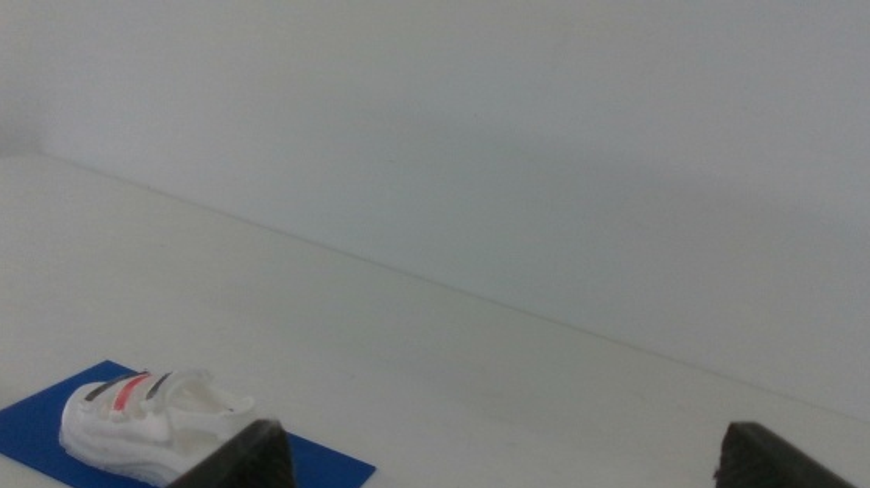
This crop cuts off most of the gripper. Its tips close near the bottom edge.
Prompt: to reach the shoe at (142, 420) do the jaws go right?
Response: no

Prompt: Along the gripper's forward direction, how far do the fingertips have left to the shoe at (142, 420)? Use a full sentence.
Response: The along-axis distance from the fingertips to the shoe at (142, 420) works out to 8.1 inches.

